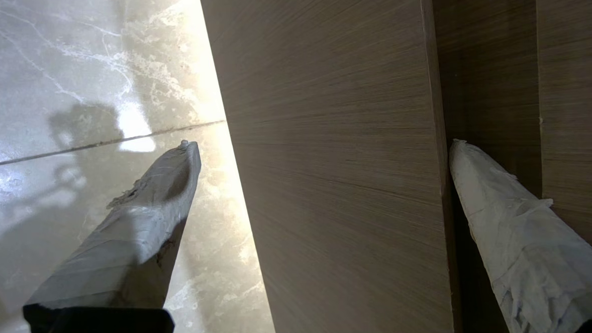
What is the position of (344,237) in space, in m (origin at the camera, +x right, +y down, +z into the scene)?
(0.029, 0.042, 0.192)

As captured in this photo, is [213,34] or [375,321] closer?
[375,321]

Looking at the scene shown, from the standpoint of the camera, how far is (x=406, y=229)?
0.144m

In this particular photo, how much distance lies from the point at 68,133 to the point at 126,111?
3.20 inches

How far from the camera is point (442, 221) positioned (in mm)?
123

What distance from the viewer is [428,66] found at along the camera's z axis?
0.365ft

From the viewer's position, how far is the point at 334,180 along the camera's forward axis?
0.184 m

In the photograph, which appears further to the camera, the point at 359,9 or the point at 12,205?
the point at 12,205

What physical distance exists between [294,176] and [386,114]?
4.13 inches

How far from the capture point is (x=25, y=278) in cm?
44.4

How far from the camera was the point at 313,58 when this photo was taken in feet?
0.557

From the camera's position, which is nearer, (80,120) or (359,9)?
(359,9)

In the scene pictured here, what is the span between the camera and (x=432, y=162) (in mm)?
121

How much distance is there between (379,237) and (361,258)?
0.088 ft

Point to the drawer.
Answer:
(337, 167)

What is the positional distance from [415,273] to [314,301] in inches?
5.26

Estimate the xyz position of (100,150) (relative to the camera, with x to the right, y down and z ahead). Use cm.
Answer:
(-28.3, -2.3, 47.1)

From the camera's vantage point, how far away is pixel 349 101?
6.07 inches
